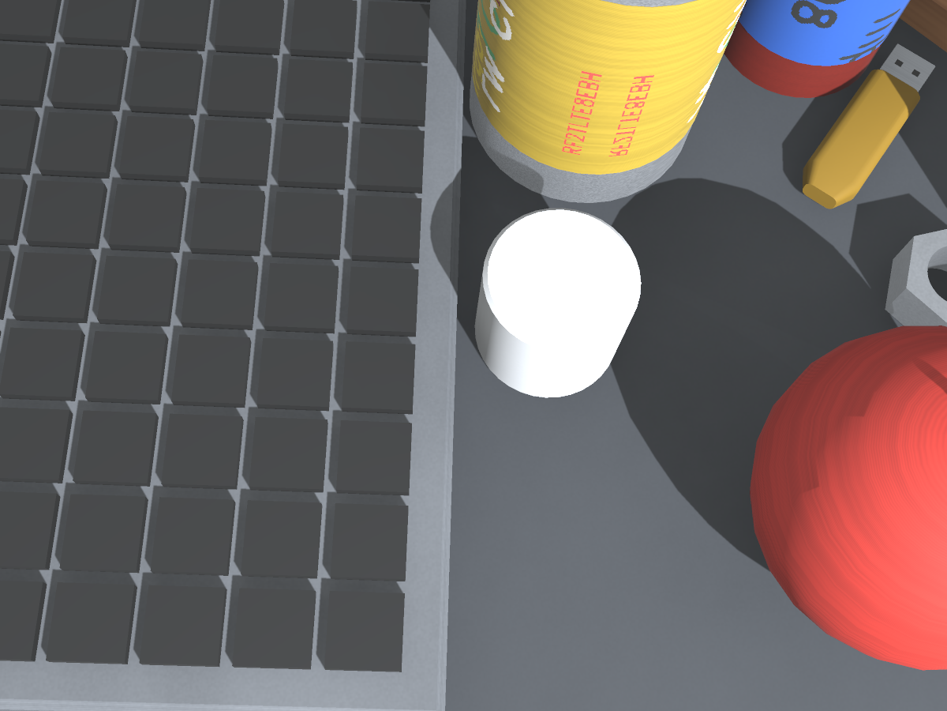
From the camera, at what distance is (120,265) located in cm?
26.9

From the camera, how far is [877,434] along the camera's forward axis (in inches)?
8.59

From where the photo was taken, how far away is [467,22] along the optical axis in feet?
1.048

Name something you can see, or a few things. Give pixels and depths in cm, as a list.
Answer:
- cylinder (555, 301): 25.5 cm

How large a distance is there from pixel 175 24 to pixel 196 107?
0.024 meters

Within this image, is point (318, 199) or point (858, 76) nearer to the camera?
point (318, 199)

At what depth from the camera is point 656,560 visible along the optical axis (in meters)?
0.269

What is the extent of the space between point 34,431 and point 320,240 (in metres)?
0.077

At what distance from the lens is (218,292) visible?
268 mm

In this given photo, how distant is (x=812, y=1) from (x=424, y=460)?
0.146 meters

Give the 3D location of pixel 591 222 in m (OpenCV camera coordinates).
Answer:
(0.027, -0.030, 0.263)

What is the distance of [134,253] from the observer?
0.898 feet

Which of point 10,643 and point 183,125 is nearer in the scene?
point 10,643

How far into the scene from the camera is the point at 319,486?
0.253 m

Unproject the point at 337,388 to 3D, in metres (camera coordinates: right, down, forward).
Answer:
(-0.031, 0.008, 0.265)

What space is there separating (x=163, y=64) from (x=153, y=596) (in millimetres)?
133

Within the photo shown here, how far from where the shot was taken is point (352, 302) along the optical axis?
0.269 meters

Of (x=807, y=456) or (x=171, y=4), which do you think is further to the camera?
(x=171, y=4)
